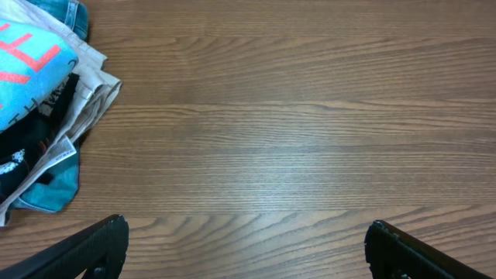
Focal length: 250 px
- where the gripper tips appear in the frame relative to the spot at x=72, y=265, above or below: above
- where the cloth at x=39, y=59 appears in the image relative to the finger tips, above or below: above
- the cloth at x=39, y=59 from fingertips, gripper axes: 19.0 centimetres to the left / 3.9 centimetres up / 16.4 centimetres forward
